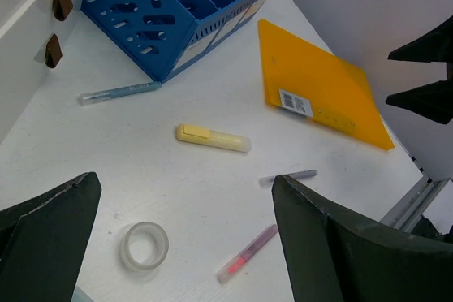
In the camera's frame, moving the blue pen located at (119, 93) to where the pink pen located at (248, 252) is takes 17 cm to the right, 21 cm down and 2 cm back.
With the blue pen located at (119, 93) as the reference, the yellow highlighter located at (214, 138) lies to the right in the picture.
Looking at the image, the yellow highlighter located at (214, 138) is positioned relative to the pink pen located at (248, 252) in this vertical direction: up.
